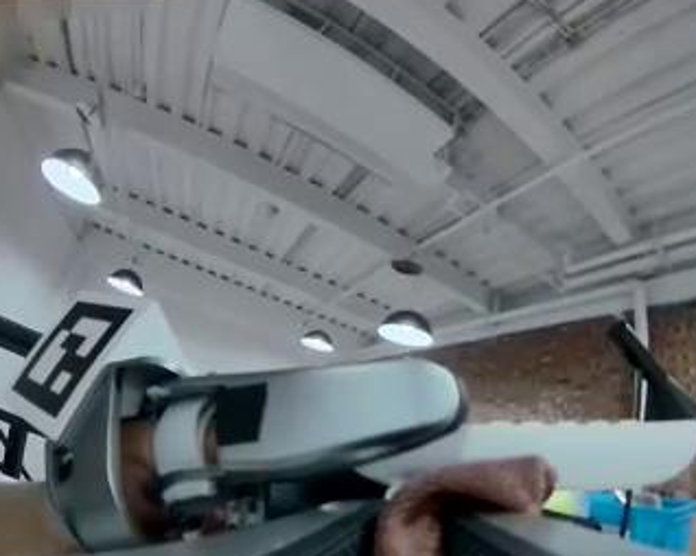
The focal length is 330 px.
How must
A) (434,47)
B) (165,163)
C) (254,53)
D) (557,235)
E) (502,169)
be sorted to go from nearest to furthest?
(434,47)
(254,53)
(502,169)
(557,235)
(165,163)

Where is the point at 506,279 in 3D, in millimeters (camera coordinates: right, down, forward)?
(1806, -34, 3526)

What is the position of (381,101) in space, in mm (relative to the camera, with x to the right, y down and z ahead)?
(169, -1042, 1895)

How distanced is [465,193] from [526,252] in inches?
33.40

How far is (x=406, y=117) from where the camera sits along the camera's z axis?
6.329 ft

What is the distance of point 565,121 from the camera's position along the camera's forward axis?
179.9 cm

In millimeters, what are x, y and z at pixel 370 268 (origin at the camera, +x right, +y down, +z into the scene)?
(298, -135, 4396)

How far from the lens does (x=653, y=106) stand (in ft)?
4.59

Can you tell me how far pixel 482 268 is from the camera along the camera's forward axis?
11.528 ft

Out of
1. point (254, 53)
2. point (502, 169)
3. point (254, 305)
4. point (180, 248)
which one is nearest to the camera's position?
point (254, 53)

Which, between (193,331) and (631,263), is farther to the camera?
(193,331)

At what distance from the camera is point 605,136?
1734mm

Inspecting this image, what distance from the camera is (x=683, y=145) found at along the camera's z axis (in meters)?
1.45

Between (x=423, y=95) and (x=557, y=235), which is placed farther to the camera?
(x=557, y=235)

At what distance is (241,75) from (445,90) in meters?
1.36

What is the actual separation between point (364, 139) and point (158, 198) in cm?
323.6

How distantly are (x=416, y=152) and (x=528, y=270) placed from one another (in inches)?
78.59

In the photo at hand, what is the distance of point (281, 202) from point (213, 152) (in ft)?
2.47

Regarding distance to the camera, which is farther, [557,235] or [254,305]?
[254,305]

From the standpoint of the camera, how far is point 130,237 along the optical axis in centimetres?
522.3

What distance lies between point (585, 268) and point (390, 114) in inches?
77.66

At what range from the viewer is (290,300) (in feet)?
20.90

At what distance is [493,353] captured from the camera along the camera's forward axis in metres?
3.46
